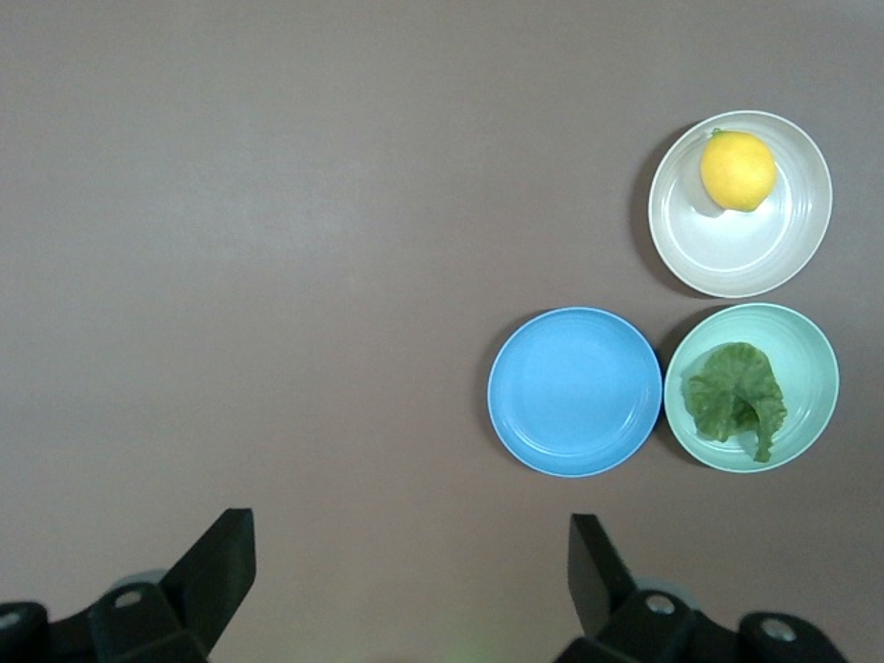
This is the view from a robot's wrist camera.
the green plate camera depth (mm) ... 607
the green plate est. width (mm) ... 193
